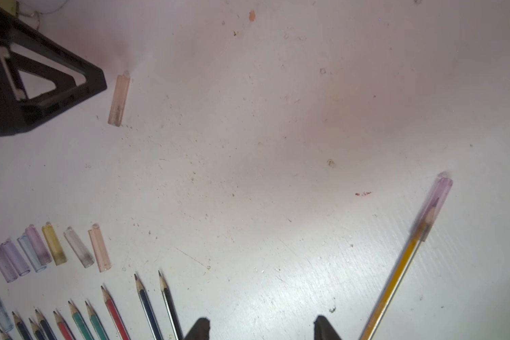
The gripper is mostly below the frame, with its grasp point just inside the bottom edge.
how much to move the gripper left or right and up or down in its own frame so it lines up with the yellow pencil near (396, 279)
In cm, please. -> 11.4 centimetres right and 5.7 centimetres down.
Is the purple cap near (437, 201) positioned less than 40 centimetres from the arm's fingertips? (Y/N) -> Y.
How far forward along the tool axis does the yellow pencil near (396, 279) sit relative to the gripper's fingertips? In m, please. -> 0.086 metres.
